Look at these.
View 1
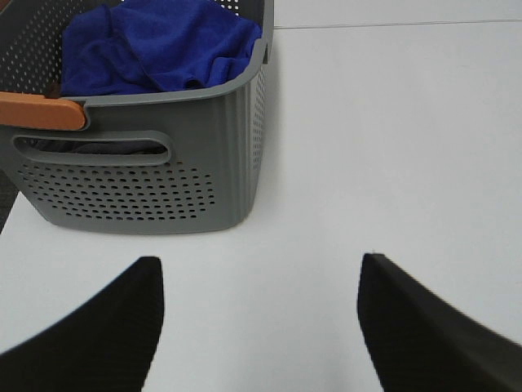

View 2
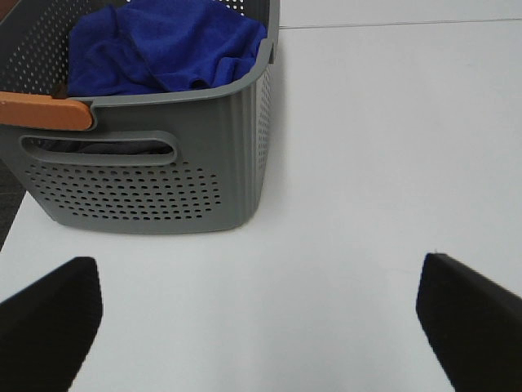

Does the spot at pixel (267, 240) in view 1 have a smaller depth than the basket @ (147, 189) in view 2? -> Nope.
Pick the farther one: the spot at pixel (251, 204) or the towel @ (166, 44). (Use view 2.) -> towel @ (166, 44)
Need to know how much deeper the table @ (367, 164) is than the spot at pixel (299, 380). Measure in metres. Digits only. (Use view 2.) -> 0.153
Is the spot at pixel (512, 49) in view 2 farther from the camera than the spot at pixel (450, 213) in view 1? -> Yep.
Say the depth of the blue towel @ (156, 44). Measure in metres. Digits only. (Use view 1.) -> 0.513
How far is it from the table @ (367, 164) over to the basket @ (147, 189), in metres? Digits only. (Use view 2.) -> 0.263
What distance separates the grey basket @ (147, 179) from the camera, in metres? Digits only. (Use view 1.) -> 0.347
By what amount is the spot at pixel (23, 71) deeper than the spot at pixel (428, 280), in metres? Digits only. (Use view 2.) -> 0.304
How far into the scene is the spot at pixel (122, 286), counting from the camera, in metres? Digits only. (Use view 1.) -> 0.096
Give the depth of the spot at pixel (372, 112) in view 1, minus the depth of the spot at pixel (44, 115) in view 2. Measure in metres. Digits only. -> 0.269
